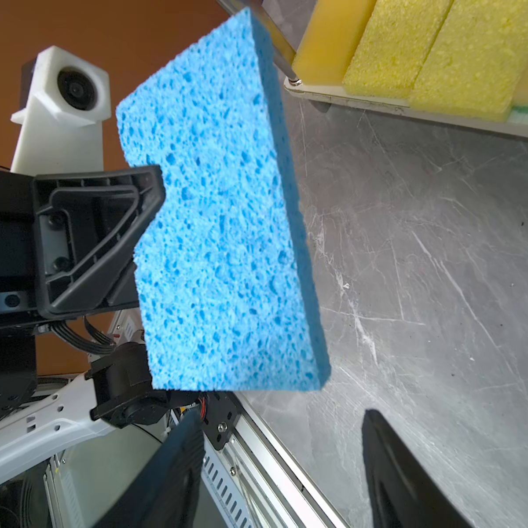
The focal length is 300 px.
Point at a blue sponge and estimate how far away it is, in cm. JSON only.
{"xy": [228, 301], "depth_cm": 10.7}
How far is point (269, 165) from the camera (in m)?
0.097
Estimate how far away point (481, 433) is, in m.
0.252
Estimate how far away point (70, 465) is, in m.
0.672
